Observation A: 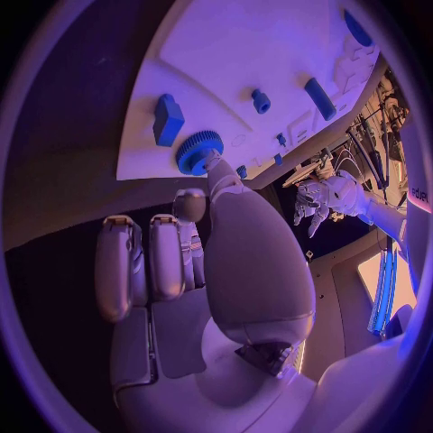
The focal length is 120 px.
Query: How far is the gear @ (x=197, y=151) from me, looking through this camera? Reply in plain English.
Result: In this image, the depth of the gear @ (x=197, y=151) is roughly 12.8 cm.
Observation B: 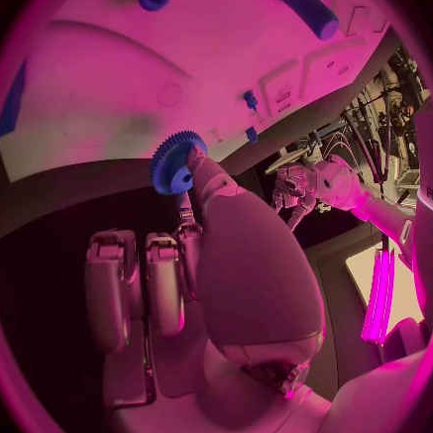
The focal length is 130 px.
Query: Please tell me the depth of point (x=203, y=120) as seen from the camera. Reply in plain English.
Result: In camera coordinates, point (x=203, y=120) has a depth of 16.1 cm.
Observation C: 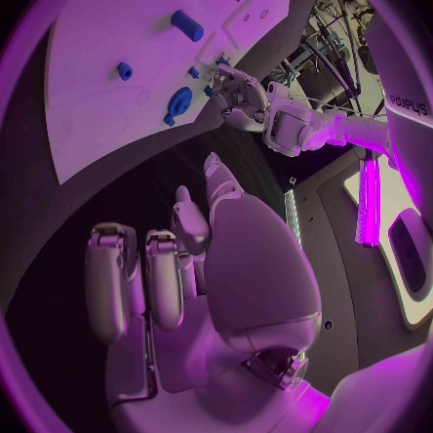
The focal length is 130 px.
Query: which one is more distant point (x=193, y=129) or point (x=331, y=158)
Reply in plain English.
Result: Between point (x=193, y=129) and point (x=331, y=158), the object deeper in the scene is point (x=331, y=158).
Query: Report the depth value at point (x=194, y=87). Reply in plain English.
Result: From the lens, point (x=194, y=87) is about 23.9 cm away.
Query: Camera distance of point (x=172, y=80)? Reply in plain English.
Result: Looking through the camera, point (x=172, y=80) is about 17.2 cm away.
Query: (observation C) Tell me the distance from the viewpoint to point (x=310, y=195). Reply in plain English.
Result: Relative to the camera, point (x=310, y=195) sits at a depth of 202.4 cm.
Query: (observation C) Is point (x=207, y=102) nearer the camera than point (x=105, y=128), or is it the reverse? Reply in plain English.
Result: In the comparison between point (x=207, y=102) and point (x=105, y=128), the closer to the camera is point (x=105, y=128).
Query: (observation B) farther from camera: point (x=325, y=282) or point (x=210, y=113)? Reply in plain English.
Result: Given point (x=325, y=282) and point (x=210, y=113), the farther one from the lens is point (x=325, y=282).
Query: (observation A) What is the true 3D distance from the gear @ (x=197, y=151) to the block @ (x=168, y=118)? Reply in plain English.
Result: A straight line from the gear @ (x=197, y=151) to the block @ (x=168, y=118) would be 6.6 cm long.
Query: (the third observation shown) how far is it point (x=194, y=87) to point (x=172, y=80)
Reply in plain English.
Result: The distance of point (x=194, y=87) from point (x=172, y=80) is about 8.5 cm.
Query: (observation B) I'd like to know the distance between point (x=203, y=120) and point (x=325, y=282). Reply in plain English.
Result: Point (x=203, y=120) and point (x=325, y=282) are 226.9 cm apart.
